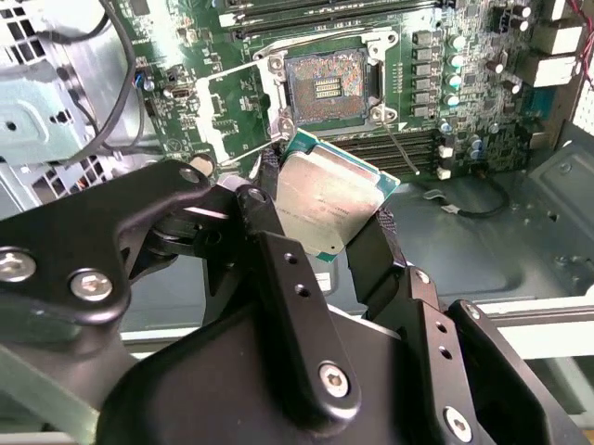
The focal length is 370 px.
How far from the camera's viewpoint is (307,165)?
13.6 centimetres

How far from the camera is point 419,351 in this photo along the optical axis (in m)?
0.09

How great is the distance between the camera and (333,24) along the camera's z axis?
25.0 centimetres

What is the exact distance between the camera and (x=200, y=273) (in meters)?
0.27

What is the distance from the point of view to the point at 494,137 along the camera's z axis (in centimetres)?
29.7

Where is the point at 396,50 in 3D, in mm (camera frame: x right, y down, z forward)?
(72, -121, 260)

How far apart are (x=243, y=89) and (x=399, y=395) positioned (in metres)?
0.25

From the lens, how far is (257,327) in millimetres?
74

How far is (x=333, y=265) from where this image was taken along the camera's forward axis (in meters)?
0.26

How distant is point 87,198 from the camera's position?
0.257 ft

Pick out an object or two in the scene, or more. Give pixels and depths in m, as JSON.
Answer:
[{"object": "thin metal lever", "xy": [404, 150], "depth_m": 0.302}]

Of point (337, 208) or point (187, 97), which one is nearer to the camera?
point (337, 208)

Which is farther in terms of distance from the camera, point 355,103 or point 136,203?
point 355,103

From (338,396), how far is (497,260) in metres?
0.22

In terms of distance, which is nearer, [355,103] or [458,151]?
[355,103]

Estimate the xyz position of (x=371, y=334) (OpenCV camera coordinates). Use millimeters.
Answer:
(18, 28, 89)

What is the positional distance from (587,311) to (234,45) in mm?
274
